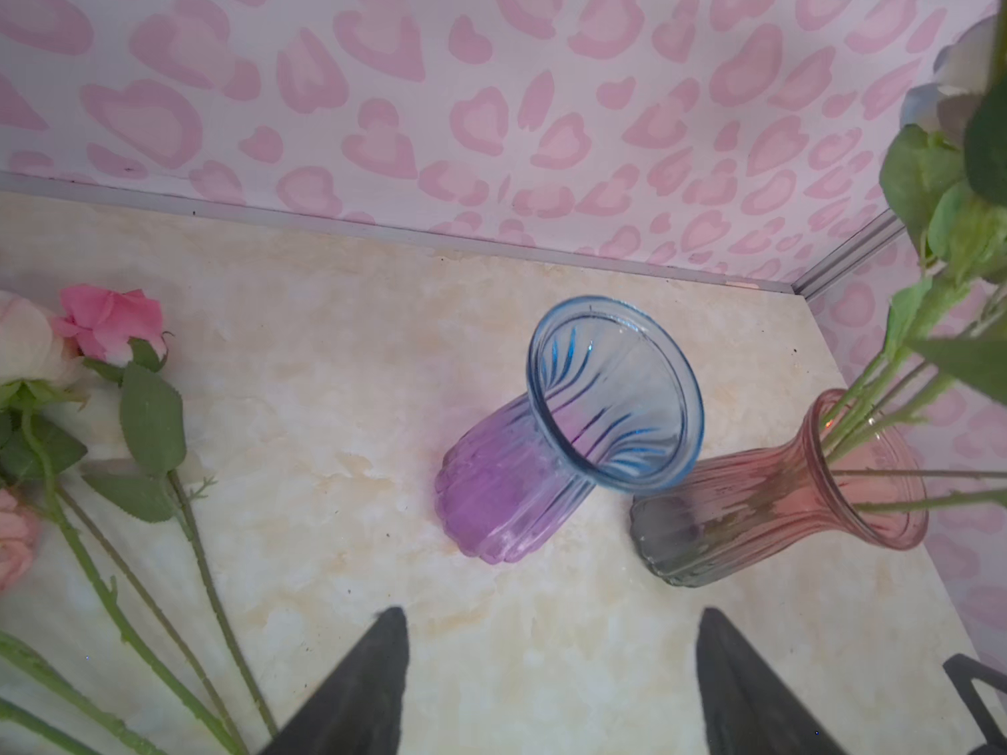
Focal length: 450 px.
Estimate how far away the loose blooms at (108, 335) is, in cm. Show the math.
Actual span: about 4.5 cm
Opposite edges: (105, 362), (114, 290)
Apparent span = sqrt((114 - 105)^2 + (362 - 290)^2) = 73 px
Depth = focal length * actual span / apparent span = 450 * 4.5 / 73 = 27.7 cm
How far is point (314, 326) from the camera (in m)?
0.399
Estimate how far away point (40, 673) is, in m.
0.232
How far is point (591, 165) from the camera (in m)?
0.496
